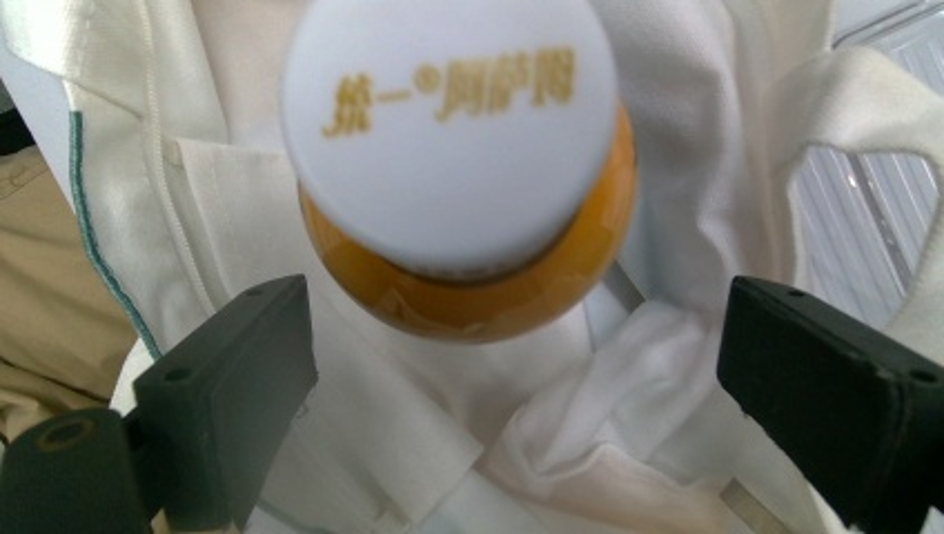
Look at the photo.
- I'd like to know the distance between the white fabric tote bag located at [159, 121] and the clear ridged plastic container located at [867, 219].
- Roughly 27.3 cm
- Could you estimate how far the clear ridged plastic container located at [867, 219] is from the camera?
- Roughly 20.4 cm
